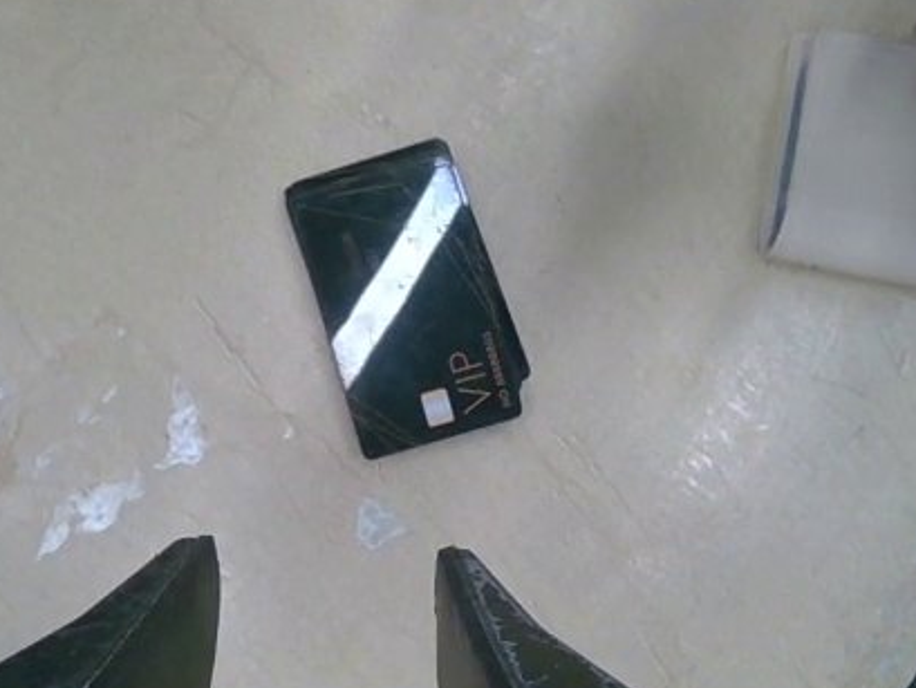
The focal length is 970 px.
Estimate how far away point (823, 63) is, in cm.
31.1
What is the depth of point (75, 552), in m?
0.317
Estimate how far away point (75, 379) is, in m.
0.319
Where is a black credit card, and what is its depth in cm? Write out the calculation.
Position in the image: (417, 319)
Endpoints: (367, 159), (454, 435)
Span in pixels = sqrt((454 - 367)^2 + (435 - 159)^2) = 289 px
Actual span: about 9.4 cm
Depth = focal length * actual span / span in pixels = 970 * 9.4 / 289 = 31.6 cm
